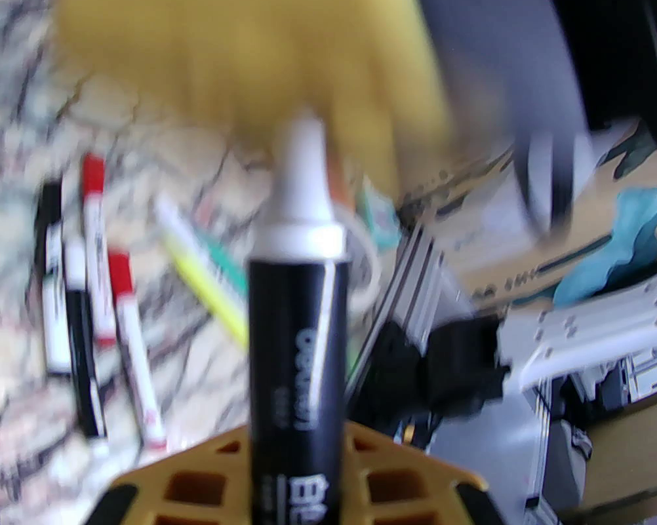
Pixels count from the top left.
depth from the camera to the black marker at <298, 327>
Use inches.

2.2 in from the camera.

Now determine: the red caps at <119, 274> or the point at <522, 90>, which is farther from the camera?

My answer is the red caps at <119, 274>.

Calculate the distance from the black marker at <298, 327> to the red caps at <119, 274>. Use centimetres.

Around 26.4 cm.

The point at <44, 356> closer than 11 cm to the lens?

No.

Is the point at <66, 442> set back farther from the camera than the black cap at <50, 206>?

No.

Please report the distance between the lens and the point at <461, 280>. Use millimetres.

719 mm.

